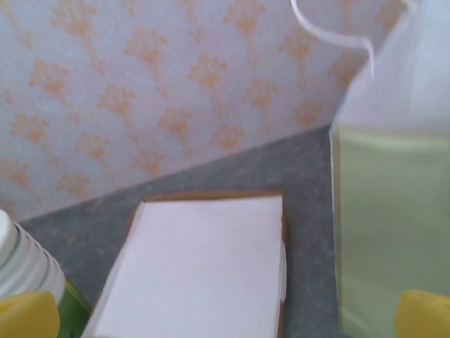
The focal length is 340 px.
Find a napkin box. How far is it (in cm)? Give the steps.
Pixel: (199, 272)
Endpoints: (109, 273), (286, 285)
Apparent size = sqrt((286 - 109)^2 + (285 - 273)^2) = 177 px
Actual size: about 21.5 cm
Depth = focal length * actual size / apparent size = 340 * 21.5 / 177 = 41.3 cm
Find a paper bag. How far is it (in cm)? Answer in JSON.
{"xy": [415, 233], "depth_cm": 19.6}
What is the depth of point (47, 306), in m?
0.09
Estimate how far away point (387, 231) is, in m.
0.21
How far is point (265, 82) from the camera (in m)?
0.53
